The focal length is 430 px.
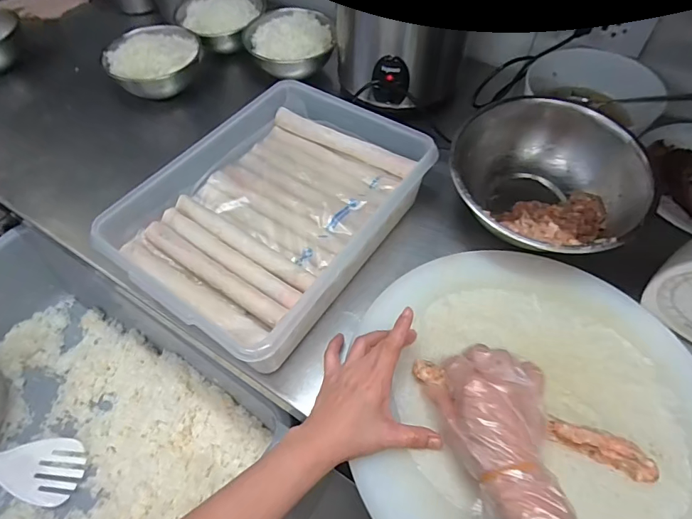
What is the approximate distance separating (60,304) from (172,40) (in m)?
0.54

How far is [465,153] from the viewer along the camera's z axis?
1.878 ft

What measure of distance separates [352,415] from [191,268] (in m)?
0.24

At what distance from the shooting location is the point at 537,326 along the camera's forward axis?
49.2 cm

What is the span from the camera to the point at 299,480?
35.7 cm

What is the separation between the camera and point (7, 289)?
72.9cm

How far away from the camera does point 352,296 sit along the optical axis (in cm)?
53.4

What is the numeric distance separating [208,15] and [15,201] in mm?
469

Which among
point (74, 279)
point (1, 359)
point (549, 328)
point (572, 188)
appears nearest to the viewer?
point (549, 328)

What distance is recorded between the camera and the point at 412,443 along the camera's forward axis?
1.338ft

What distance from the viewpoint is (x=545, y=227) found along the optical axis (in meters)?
0.51

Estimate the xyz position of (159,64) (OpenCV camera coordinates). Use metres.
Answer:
(-0.316, -0.330, 0.704)

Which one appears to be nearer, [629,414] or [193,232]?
[629,414]

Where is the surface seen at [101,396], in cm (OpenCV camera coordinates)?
(-41.9, 23.3, 72.0)

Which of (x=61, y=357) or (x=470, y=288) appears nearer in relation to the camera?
(x=470, y=288)

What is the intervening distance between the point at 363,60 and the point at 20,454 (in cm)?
83.6

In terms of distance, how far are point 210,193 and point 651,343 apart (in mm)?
544

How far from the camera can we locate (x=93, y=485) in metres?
0.65

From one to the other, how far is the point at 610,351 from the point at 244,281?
0.40 m

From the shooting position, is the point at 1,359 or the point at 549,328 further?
the point at 1,359

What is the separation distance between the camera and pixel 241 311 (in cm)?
46.3

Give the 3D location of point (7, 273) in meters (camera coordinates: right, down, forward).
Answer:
(-0.589, 0.023, 0.722)

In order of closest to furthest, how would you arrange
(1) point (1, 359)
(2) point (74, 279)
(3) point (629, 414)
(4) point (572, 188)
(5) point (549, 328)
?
1. (3) point (629, 414)
2. (5) point (549, 328)
3. (4) point (572, 188)
4. (1) point (1, 359)
5. (2) point (74, 279)
